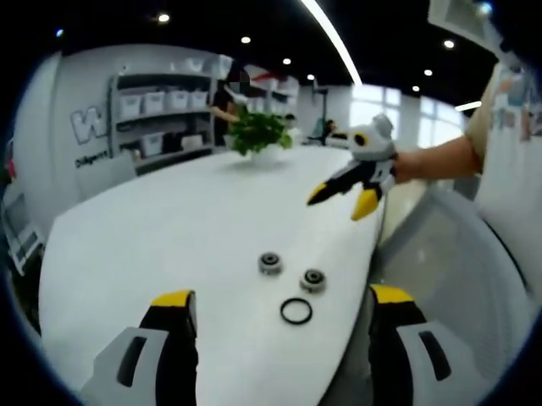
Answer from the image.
| the spot at [336, 220] to the spot at [329, 316] depth separation | 24.0 cm |
| further back: the spot at [339, 312] or the spot at [161, 260] | the spot at [161, 260] |
| distance between the spot at [161, 260] and the spot at [339, 312] | 33.8 cm |
| greater camera distance (the spot at [163, 339], the spot at [318, 289]) | the spot at [318, 289] |
| viewer distance to the spot at [419, 288] | 18.4 cm |
| true distance the spot at [329, 316] to the spot at [318, 289] | 5.3 cm |
